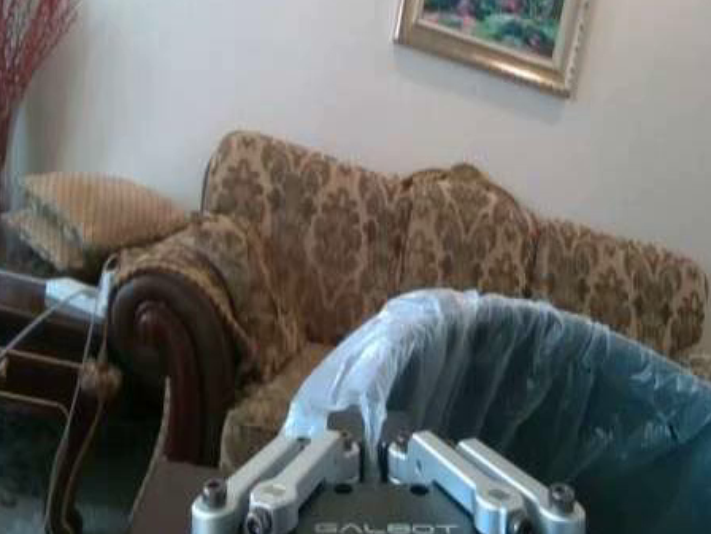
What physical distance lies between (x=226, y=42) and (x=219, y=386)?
119.9cm

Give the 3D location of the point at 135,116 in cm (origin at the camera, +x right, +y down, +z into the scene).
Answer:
(-89.1, -45.9, 204.4)

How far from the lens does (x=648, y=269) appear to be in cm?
209.5

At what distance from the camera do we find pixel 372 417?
7.24 inches

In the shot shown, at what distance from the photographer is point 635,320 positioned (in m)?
2.06

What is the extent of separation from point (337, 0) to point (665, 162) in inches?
62.66

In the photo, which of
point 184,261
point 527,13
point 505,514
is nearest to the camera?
point 505,514

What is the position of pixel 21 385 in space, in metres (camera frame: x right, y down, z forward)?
(-0.867, 0.228, 1.309)

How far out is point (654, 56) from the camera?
231.3cm

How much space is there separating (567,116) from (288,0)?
1274 mm

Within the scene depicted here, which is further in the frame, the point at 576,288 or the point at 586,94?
the point at 586,94

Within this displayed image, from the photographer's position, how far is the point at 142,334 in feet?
4.09

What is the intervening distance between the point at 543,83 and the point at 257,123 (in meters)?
1.24

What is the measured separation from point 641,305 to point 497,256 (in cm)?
61.0

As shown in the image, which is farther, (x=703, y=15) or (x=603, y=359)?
(x=703, y=15)

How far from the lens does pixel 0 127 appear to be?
71.03 inches

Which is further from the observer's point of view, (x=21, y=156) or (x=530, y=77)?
(x=530, y=77)

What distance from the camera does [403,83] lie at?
217.9cm

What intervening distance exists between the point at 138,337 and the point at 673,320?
1999mm

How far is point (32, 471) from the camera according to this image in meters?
1.59

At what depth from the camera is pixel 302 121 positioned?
7.008ft

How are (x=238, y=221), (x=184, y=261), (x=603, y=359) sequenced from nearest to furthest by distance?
1. (x=603, y=359)
2. (x=184, y=261)
3. (x=238, y=221)

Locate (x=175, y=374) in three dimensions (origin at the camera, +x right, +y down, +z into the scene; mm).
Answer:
(-448, 196, 1267)
